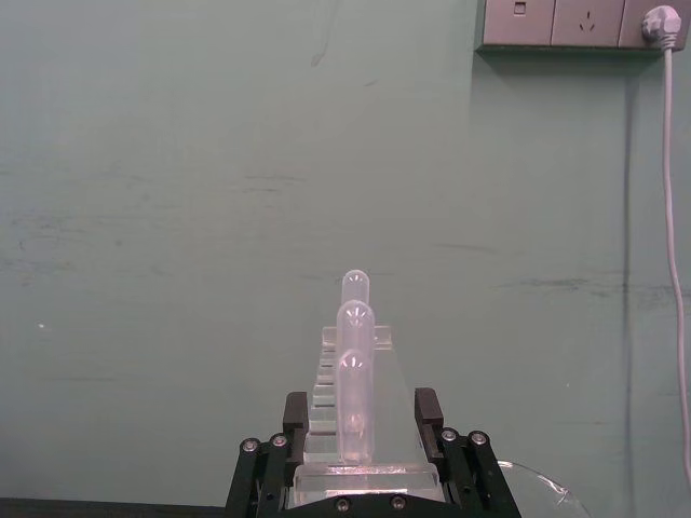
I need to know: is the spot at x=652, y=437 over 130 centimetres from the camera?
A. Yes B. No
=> B. No
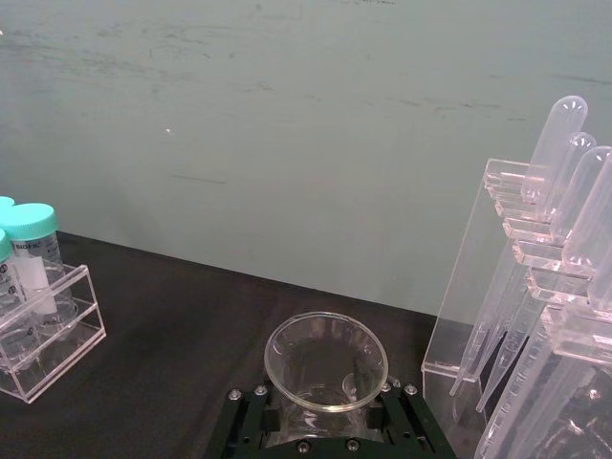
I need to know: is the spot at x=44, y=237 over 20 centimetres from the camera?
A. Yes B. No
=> A. Yes
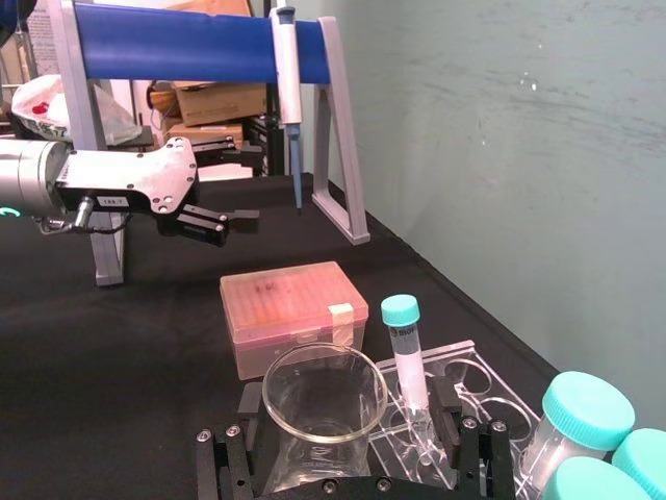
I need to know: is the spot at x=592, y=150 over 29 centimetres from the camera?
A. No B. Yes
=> B. Yes
